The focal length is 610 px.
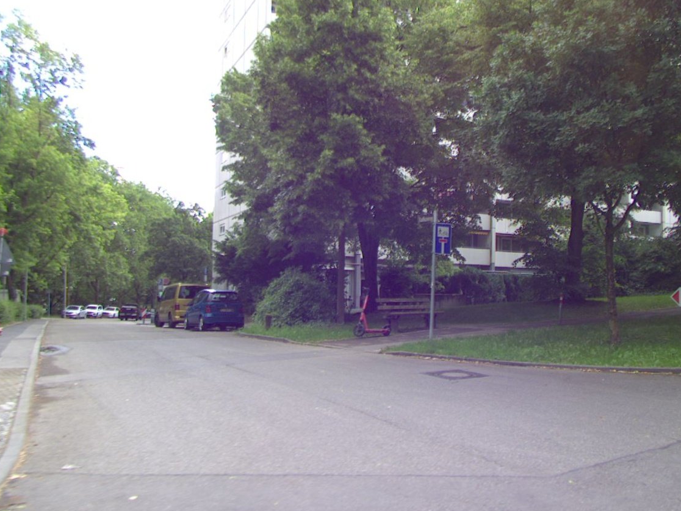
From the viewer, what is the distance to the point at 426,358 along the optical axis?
11451 millimetres

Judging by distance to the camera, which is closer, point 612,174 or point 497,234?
point 612,174

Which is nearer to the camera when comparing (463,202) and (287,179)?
(287,179)

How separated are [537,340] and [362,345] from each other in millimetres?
3893

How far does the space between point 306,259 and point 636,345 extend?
61.5ft

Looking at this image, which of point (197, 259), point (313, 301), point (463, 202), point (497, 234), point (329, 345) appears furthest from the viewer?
point (197, 259)

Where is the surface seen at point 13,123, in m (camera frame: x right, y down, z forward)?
(-17.49, -6.80, 32.33)

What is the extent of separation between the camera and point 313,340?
14.6m

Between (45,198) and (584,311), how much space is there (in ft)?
89.4

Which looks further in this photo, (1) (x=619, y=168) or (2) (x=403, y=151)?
(2) (x=403, y=151)

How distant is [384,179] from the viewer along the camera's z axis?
1772cm

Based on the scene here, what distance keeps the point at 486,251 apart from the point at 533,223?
2177cm

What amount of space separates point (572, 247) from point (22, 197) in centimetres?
2749

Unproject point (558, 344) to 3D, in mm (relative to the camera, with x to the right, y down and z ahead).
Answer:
(4713, 1855, 13101)

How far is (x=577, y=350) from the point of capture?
12.0 metres

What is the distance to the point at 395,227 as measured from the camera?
26.9 m

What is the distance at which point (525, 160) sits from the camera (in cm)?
1297

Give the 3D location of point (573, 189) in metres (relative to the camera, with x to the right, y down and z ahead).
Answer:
(5.51, -1.49, 14.40)

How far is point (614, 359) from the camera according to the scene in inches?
409

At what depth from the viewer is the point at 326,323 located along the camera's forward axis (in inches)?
758

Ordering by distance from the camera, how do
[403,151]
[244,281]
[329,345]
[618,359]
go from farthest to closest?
[244,281] → [403,151] → [329,345] → [618,359]

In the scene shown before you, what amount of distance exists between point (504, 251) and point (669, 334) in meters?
35.2

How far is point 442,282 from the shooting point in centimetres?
3618
